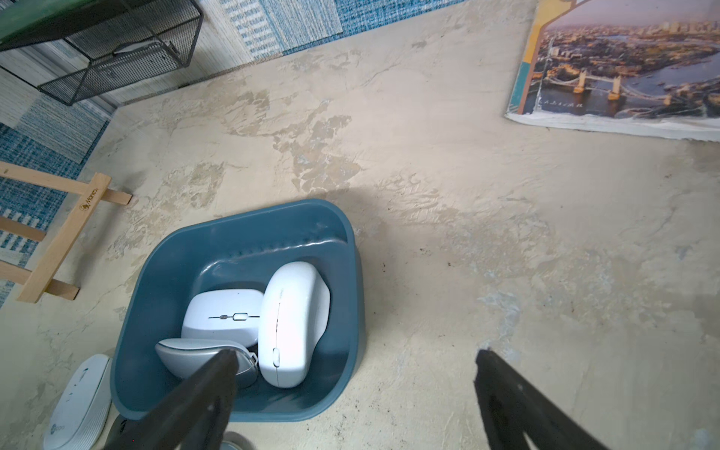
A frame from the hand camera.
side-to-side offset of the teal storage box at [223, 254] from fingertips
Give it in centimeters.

Left 17.2 centimetres

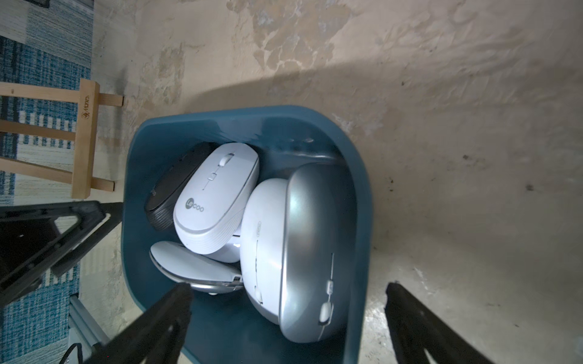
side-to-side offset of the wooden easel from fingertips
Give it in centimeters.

Left 36.2 centimetres

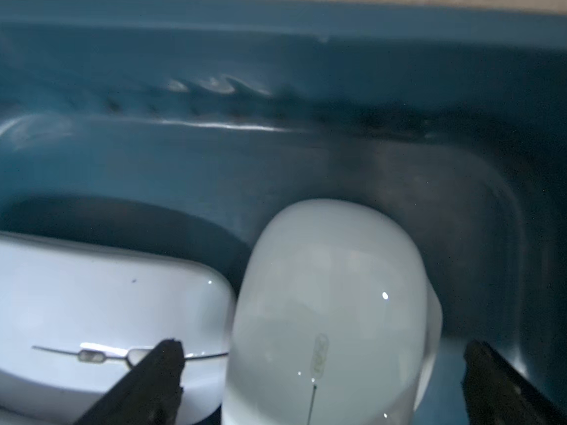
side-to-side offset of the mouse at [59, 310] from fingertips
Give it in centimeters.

Left 8.7 centimetres

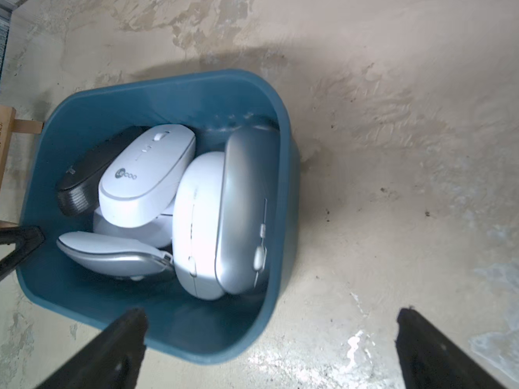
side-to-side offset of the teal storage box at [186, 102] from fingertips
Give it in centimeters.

Left 7.0 centimetres

